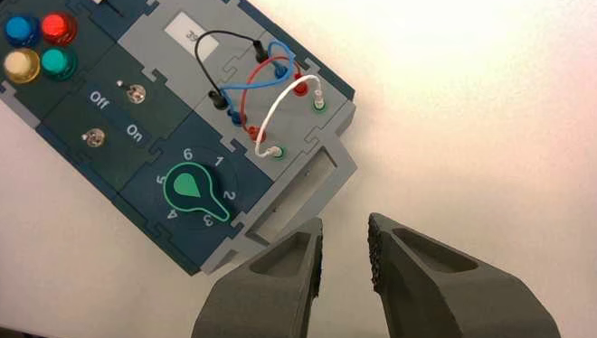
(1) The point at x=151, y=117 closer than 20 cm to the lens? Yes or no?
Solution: no
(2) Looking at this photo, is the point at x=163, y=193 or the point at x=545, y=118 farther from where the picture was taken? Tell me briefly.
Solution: The point at x=545, y=118 lies farther out.
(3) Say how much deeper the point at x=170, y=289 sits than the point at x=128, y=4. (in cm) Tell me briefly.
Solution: My estimate is 6.1 cm.
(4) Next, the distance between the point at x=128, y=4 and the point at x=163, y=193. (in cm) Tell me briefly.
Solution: About 18.3 cm apart.
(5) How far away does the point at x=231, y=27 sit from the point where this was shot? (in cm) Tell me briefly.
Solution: I'd estimate 36.1 cm.
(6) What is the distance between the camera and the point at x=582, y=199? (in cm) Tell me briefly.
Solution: 40.3 cm from the camera.
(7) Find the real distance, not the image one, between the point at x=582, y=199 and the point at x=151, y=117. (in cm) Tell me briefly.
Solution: It's about 45.6 cm.
